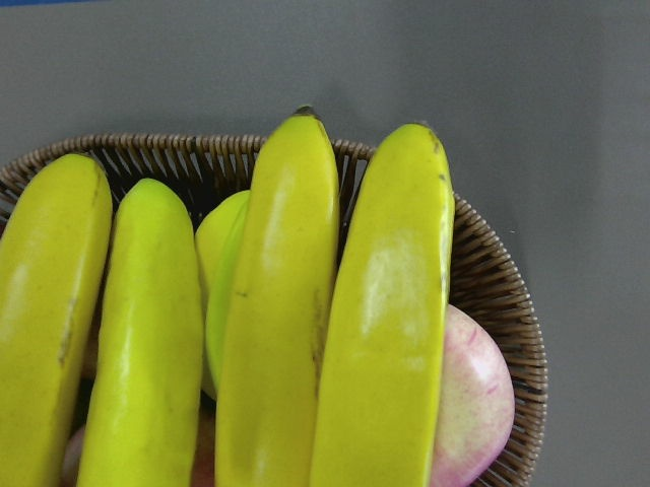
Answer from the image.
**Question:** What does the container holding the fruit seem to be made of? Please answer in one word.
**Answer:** Wicker

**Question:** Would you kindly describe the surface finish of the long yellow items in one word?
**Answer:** Shiny

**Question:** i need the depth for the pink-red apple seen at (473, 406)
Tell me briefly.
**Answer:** Around 6.8 inches.

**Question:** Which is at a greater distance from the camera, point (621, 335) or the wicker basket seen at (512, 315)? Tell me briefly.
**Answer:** That would be point (621, 335).

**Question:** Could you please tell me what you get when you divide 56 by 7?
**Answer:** It is 8.

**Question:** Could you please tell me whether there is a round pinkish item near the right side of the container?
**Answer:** Yes, there is.

